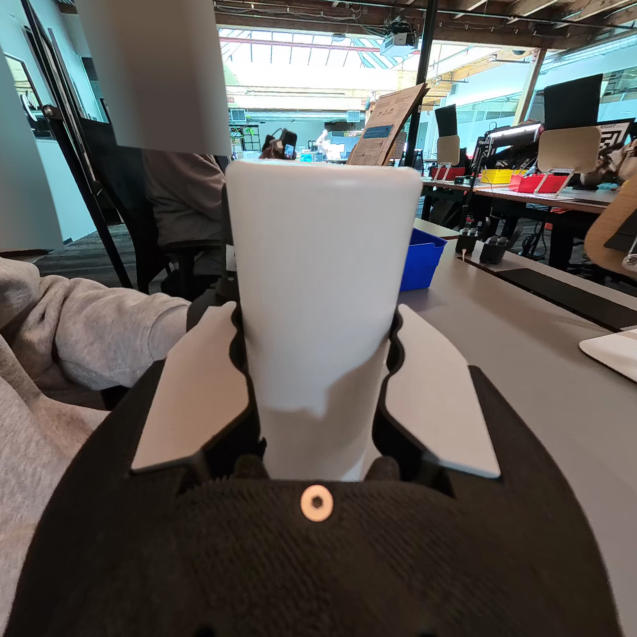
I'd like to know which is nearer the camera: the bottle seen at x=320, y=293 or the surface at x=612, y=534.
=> The bottle seen at x=320, y=293
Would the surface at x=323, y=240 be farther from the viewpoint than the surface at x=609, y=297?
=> No
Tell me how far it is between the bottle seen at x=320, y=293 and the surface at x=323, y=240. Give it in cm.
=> 2 cm
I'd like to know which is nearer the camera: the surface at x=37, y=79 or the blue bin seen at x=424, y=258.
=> The blue bin seen at x=424, y=258
